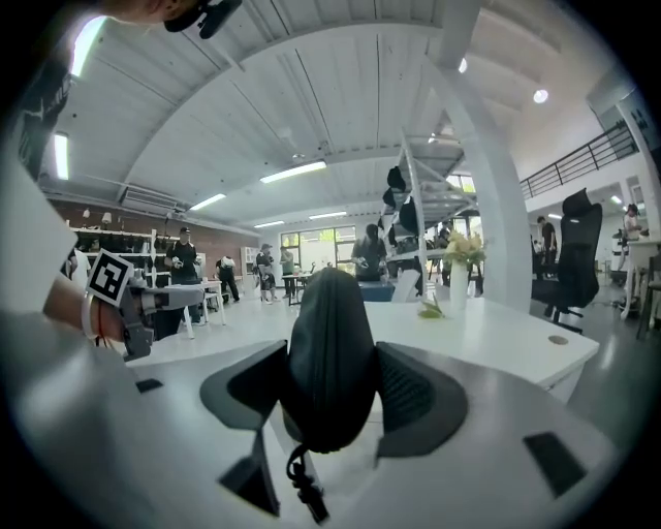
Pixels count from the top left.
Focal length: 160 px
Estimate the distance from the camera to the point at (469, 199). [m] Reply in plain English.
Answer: 0.86 meters from the camera.
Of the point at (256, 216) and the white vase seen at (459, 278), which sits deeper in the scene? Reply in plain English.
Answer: The farther one is the point at (256, 216).
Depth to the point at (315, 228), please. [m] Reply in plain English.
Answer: Around 5.35 meters.
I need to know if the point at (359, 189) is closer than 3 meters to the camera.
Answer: No
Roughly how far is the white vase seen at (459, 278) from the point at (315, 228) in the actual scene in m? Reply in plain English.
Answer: Around 5.12 meters.
